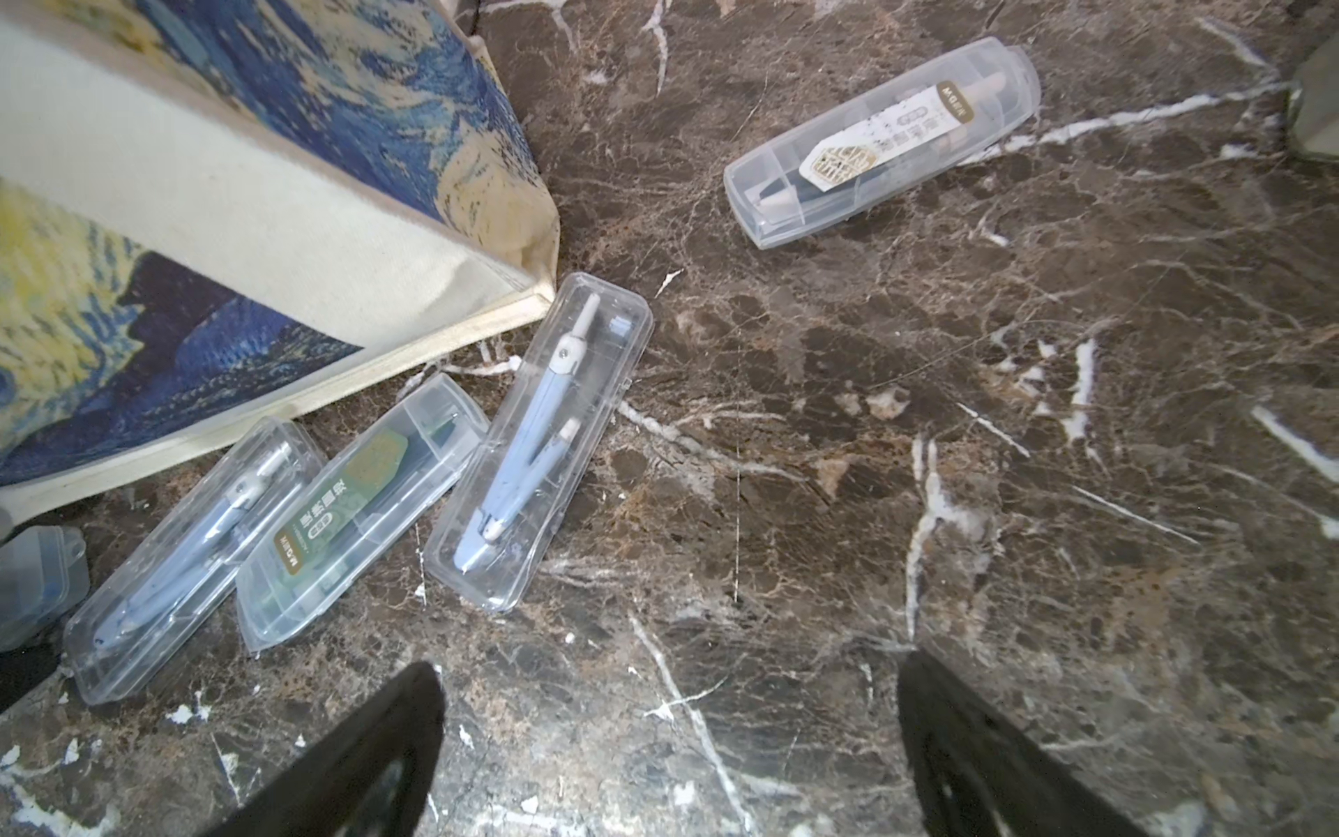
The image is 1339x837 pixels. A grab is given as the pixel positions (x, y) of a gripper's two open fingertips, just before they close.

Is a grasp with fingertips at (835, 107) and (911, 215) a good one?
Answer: Yes

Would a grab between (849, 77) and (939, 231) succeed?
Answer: Yes

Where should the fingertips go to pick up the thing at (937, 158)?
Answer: [[826, 105], [900, 228]]

